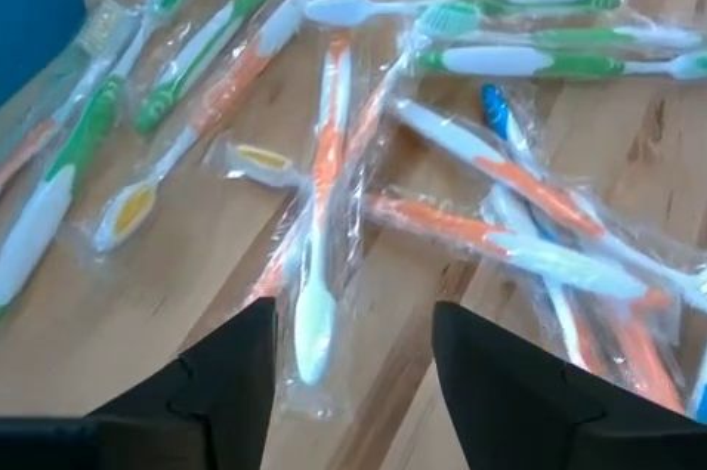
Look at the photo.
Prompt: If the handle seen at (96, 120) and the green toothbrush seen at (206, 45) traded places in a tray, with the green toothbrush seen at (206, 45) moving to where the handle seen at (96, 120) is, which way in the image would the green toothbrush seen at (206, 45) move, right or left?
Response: left

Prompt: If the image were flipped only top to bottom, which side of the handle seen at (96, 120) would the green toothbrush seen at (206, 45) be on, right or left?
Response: right

